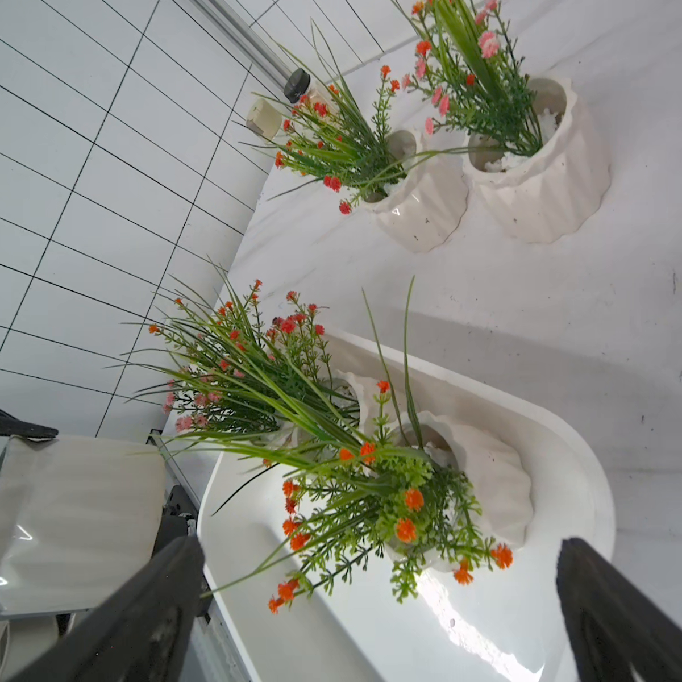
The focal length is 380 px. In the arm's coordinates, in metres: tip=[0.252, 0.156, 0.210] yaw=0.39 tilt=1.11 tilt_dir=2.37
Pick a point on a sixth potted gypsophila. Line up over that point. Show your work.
Sixth potted gypsophila: at (535, 166)
Where the gripper would land: (514, 561)
Error right in the picture ≈ 0.039 m
Error up in the picture ≈ 0.218 m
Picture right, in the arm's axes = (cos(yaw), sin(yaw)) = (cos(0.39), sin(0.39)) = (0.925, 0.380)
Picture up, in the arm's axes = (-sin(yaw), cos(yaw)) = (-0.380, 0.925)
Move = error right · picture right + error up · picture up = 0.039 · (0.925, 0.380) + 0.218 · (-0.380, 0.925) = (-0.047, 0.216) m
New position = tip + move = (0.252, 0.156) + (-0.047, 0.216) = (0.205, 0.372) m
Distance to move = √((-0.047)² + 0.216²) = 0.221 m
Lined up already (within 0.02 m)? 0.221 ≥ 0.02, so no
